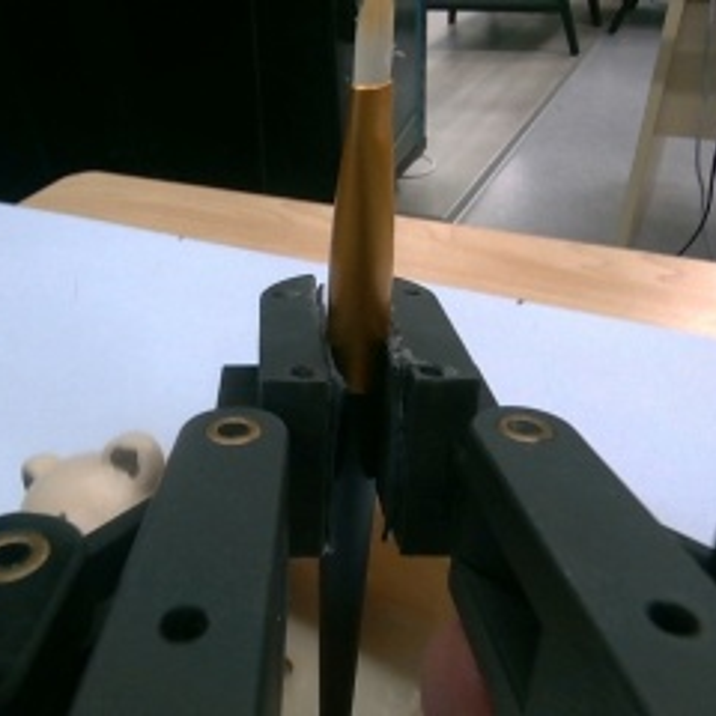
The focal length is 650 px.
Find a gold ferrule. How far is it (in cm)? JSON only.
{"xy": [362, 249], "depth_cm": 9.0}
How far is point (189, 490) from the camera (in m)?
0.065
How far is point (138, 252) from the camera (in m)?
0.382
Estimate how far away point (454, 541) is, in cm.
8.4
